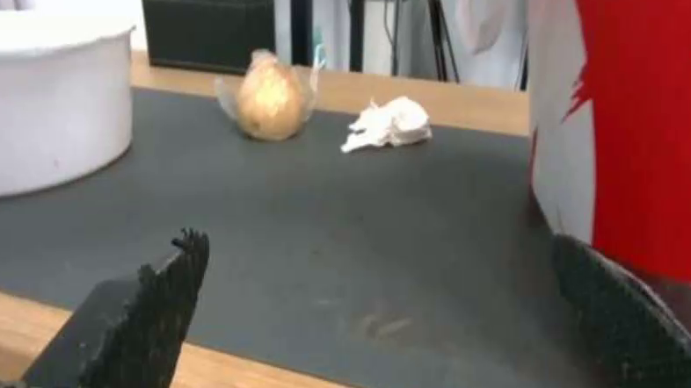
What's the small white tissue at <396, 123>'s width?
(a) 4.4 cm
(b) 6.2 cm
a
Which is at less depth: the small white tissue at <396, 123> or the white bowl at <31, 88>?
(a) the white bowl
(b) the small white tissue
a
Whats the length of the small white tissue at <396, 123>
(a) 5.2 cm
(b) 9.0 cm
b
